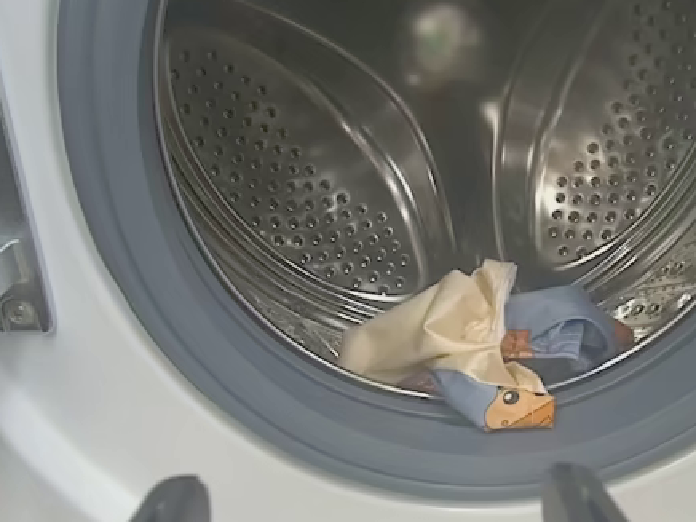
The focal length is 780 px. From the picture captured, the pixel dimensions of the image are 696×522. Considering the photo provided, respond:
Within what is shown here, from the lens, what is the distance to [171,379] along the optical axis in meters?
0.38

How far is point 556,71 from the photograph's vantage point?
0.64 m

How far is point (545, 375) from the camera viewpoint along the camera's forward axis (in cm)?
43.1

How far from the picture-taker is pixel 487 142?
657mm

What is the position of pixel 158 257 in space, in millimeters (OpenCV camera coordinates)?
(-80, 0, 348)

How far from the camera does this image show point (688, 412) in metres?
0.36

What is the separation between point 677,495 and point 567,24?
39.5 centimetres

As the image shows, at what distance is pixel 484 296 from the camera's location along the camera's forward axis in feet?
1.47

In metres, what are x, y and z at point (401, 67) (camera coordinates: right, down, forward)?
(0.044, -0.150, 0.657)

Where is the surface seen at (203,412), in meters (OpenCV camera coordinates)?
(-0.071, 0.075, 0.384)

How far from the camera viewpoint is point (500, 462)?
381 millimetres

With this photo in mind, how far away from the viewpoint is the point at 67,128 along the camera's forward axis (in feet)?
1.07

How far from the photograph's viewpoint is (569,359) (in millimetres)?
432
